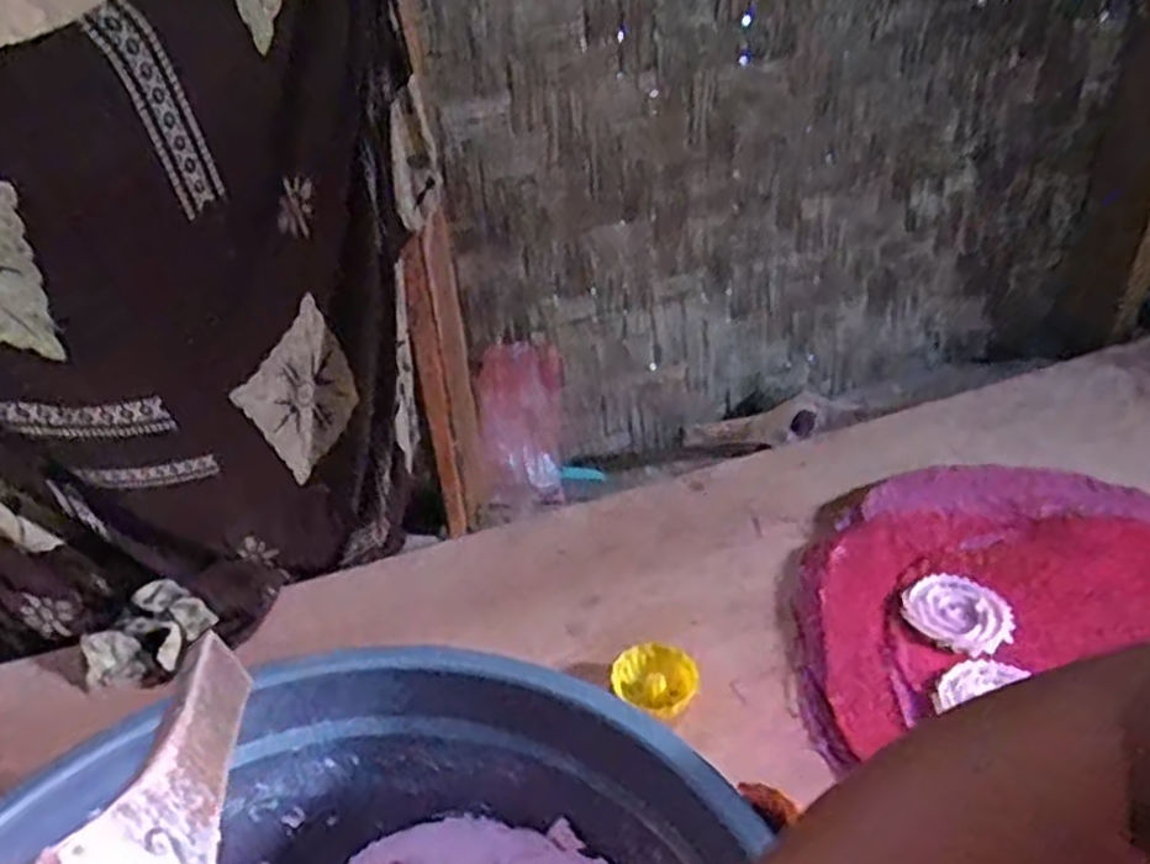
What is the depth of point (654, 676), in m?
0.658
